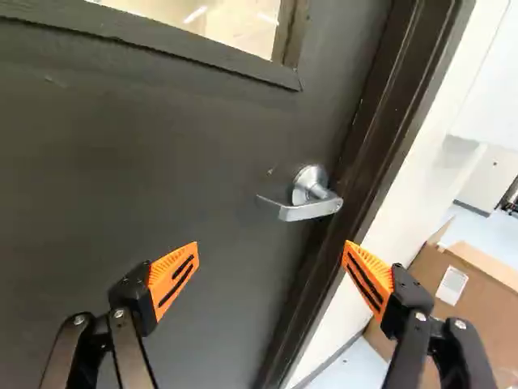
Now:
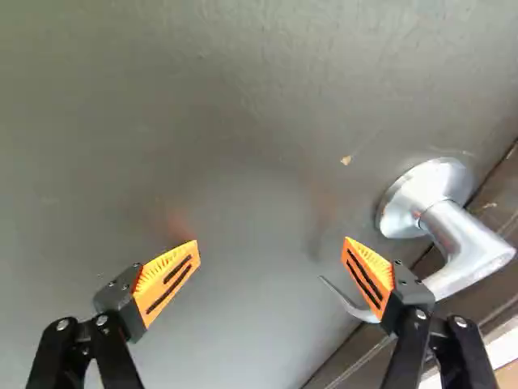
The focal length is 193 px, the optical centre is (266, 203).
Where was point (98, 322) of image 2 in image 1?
on the gripper
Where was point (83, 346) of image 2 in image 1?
on the gripper
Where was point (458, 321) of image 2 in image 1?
on the gripper
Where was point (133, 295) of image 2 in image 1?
moved
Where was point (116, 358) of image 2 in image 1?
on the gripper
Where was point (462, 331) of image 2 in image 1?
on the gripper
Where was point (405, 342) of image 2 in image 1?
on the gripper
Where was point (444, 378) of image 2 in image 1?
on the gripper
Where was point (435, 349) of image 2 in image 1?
on the gripper
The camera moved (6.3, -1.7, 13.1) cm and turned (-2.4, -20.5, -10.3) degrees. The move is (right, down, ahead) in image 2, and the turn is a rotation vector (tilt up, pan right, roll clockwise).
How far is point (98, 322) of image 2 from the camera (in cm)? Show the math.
In image 1: it moves with the camera, so can't triangulate
Estimated depth ≈ 9.8 cm
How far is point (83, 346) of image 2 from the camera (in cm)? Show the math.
In image 1: it moves with the camera, so can't triangulate
Estimated depth ≈ 9.1 cm
